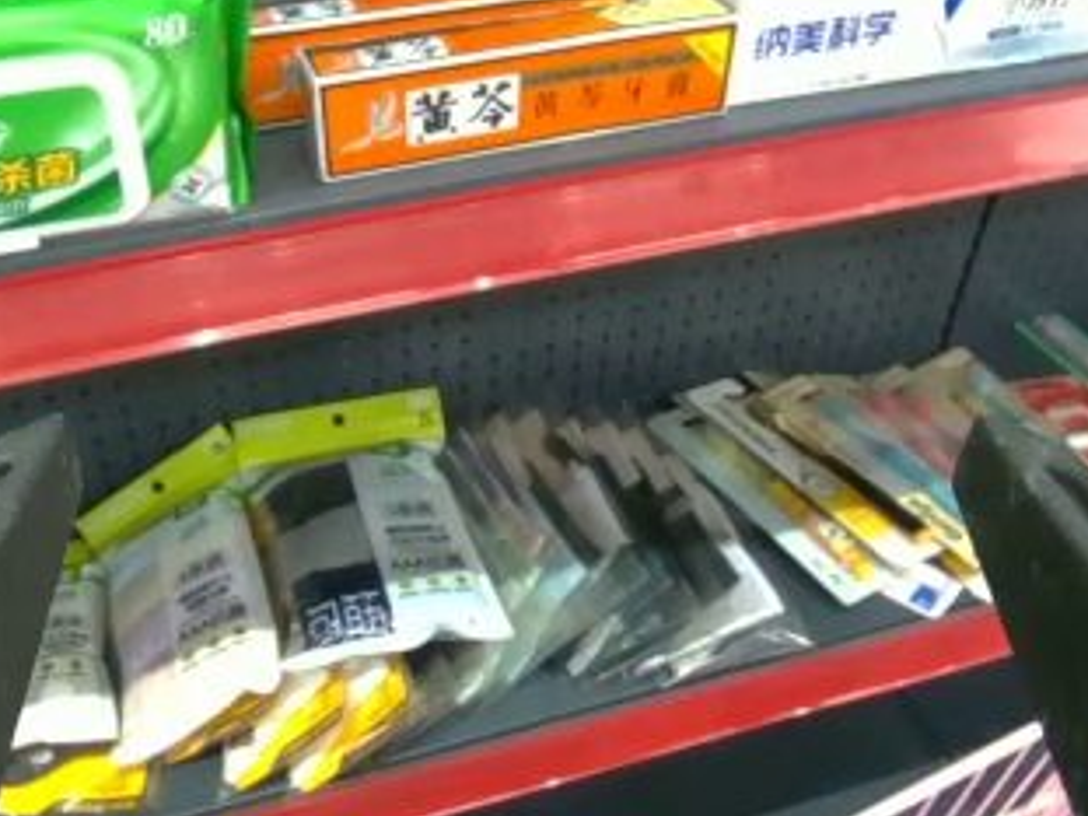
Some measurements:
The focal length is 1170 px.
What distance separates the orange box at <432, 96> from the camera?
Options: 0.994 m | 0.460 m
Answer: 0.460 m
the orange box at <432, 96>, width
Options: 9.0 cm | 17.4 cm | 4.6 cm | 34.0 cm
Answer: 4.6 cm
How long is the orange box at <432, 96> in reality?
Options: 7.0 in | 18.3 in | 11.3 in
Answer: 7.0 in
